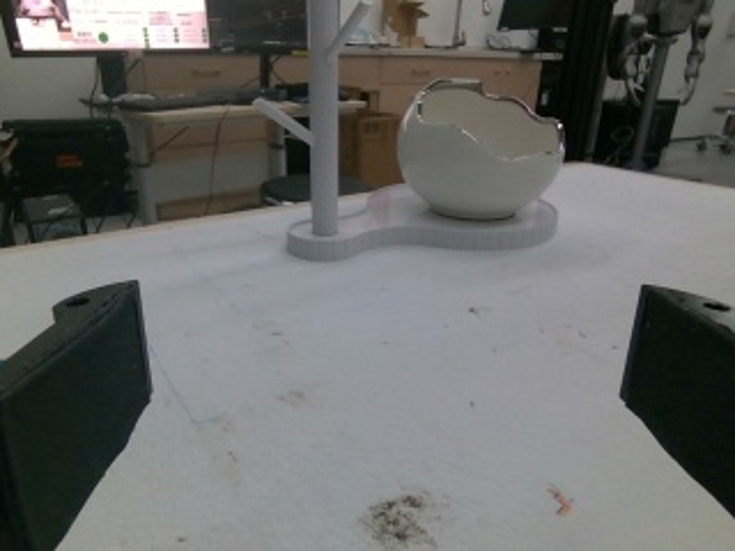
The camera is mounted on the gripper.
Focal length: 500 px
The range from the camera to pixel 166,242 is 388 mm.
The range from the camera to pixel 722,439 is 77 mm.
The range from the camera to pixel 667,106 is 3709 mm.
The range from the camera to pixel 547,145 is 422 mm.
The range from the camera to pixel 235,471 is 174 mm.
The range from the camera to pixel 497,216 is 417 mm.
